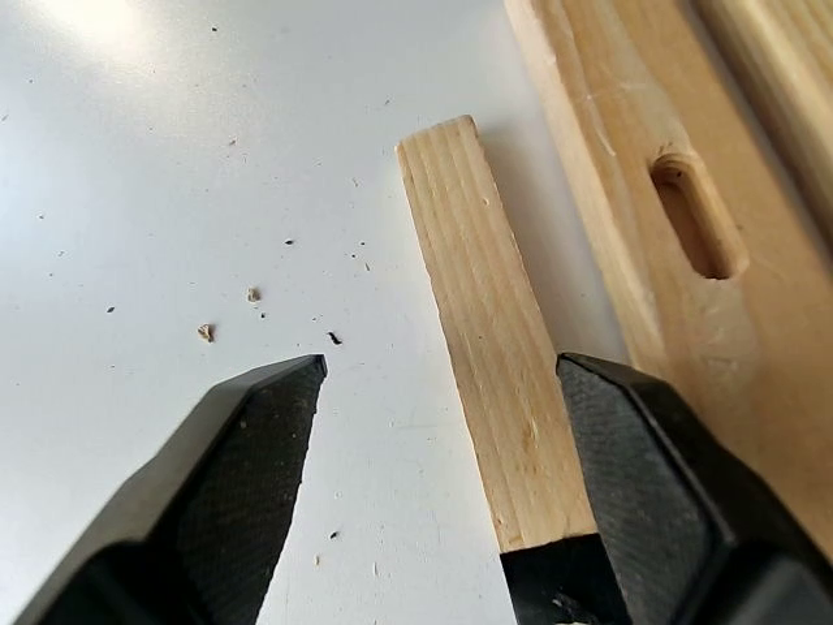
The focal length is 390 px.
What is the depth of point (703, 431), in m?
0.06
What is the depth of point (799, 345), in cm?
8.3
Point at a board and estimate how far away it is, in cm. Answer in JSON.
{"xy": [501, 352], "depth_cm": 10.7}
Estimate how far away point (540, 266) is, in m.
0.12
